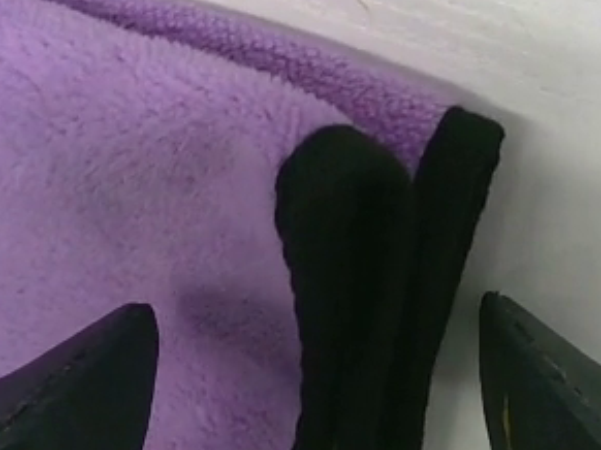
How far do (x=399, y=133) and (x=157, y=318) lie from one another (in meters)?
0.059

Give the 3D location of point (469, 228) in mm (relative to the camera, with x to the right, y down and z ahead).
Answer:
(28, 0, 129)

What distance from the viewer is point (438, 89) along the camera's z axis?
0.134 m

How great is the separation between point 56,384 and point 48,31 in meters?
0.067

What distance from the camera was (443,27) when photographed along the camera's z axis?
0.428ft

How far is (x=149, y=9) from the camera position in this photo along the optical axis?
0.144 meters

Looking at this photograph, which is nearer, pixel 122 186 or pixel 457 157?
pixel 457 157

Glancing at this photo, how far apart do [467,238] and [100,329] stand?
0.060 meters

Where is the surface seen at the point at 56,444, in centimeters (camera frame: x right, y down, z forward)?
(-2.9, 2.7, 10.0)

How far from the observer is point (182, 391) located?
0.156 metres

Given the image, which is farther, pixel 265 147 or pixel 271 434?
pixel 271 434

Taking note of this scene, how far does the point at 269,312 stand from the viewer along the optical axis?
140mm

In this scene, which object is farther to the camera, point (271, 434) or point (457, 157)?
point (271, 434)

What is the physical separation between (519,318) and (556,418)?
0.107 feet

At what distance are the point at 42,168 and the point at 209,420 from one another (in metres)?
0.057

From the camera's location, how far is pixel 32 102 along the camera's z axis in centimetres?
14.6

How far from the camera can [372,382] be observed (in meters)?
0.133

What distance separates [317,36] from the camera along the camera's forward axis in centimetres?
14.0

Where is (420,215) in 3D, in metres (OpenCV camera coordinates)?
(0.019, -0.002, 0.124)

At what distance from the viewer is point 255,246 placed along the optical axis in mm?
136

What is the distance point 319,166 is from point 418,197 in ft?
0.054
